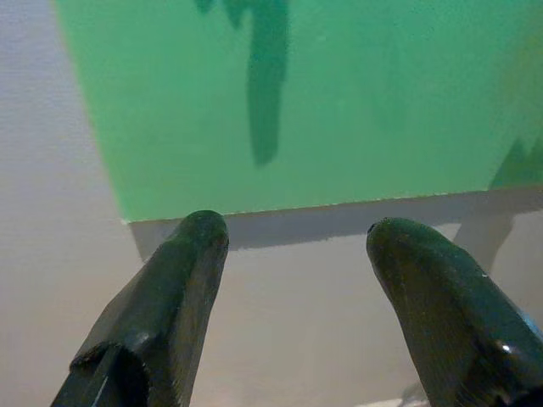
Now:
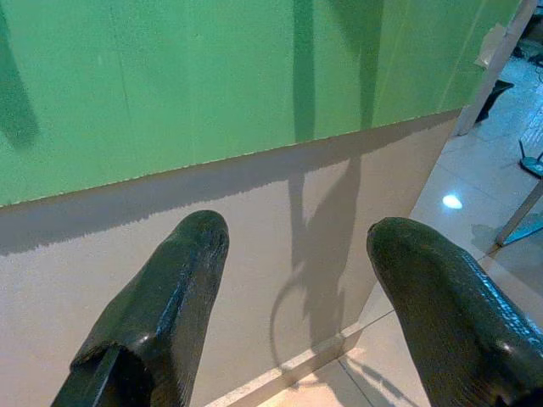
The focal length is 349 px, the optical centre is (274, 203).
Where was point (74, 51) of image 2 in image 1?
[336, 91]
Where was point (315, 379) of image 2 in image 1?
out of view
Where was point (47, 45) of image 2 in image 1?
[319, 86]
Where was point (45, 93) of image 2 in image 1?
[304, 124]
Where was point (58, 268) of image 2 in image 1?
[259, 261]
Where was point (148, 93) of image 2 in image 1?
[380, 129]
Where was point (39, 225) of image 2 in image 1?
[260, 225]
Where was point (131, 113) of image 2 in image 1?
[361, 144]
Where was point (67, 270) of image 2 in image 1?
[264, 264]
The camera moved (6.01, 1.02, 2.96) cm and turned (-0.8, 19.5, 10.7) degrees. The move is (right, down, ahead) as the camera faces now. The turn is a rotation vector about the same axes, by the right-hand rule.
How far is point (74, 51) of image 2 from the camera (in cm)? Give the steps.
Match in image 1: (336, 91)
Lens distortion: small
With the camera's turn undone = (336, 91) rotated by (0.8, -19.5, -10.7) degrees = (194, 86)
Disparity in x = 194 - 74 = 120 px
Pixels from centre = 194 - 274 = -80 px
Depth = (focal length * move right - pixels from centre * move ahead) / disparity = (349 * 6.01 - (-80) * 2.96) / 120 = (2097.49 - (-236.8)) / 120 = 2334.29 / 120 = 19.5 cm
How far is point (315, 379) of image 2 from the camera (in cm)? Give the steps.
Match in image 1: out of view, so can't triangulate
Estimated depth: about 78.6 cm
